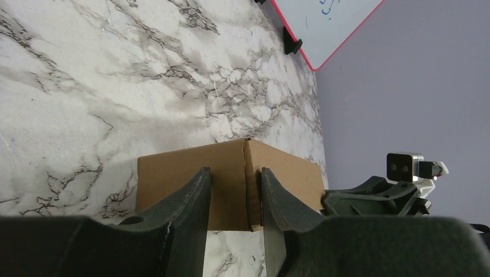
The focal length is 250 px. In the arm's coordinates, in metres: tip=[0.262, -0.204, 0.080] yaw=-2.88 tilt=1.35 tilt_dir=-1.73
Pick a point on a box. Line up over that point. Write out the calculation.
Box: at (237, 158)
Spot straight below the gripper: (196, 175)
Error right in the picture ~ -0.004 m
Error up in the picture ~ 0.008 m
Picture right, in the arm's axes = (cos(yaw), sin(yaw)) = (cos(-2.88), sin(-2.88)) = (-0.966, -0.259)
Picture up, in the arm's axes = (-sin(yaw), cos(yaw)) = (0.259, -0.966)
Move = error right * picture right + error up * picture up = -0.004 * (-0.966, -0.259) + 0.008 * (0.259, -0.966) = (0.006, -0.007) m
Goal = tip + move = (0.262, -0.204) + (0.006, -0.007) = (0.268, -0.211) m
Length of the move = sqrt(0.006**2 + (-0.007)**2) = 0.009 m
Lined up to begin with (within 0.02 m)? 0.009 < 0.02, so yes
